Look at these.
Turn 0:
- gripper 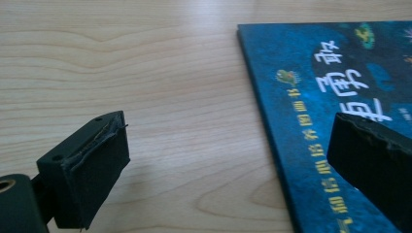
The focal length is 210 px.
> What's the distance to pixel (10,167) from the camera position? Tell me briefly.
Roughly 10.7 cm from the viewpoint.
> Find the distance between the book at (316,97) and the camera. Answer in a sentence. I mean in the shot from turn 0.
Its depth is about 13.4 cm.
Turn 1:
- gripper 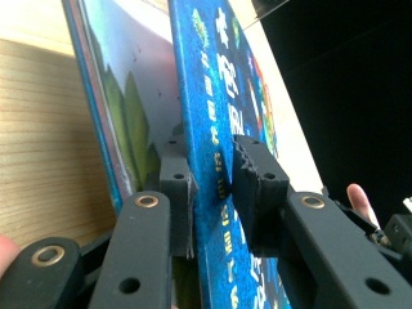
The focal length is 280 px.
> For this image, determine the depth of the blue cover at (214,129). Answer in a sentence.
Its depth is about 11.1 cm.
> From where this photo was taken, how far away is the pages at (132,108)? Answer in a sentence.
The camera is 10.6 cm from the pages at (132,108).
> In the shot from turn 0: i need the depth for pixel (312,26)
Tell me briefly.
About 16.6 cm.
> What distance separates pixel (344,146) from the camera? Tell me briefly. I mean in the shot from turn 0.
Approximately 7.8 cm.
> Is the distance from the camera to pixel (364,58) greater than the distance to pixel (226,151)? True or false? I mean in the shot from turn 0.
true
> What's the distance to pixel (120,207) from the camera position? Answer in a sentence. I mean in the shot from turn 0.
That's 10.3 cm.
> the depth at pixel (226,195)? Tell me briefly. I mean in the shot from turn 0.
Approximately 10.9 cm.
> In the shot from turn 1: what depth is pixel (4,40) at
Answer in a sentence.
It's 13.1 cm away.
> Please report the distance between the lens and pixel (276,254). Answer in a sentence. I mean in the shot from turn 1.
It's about 8.4 cm away.
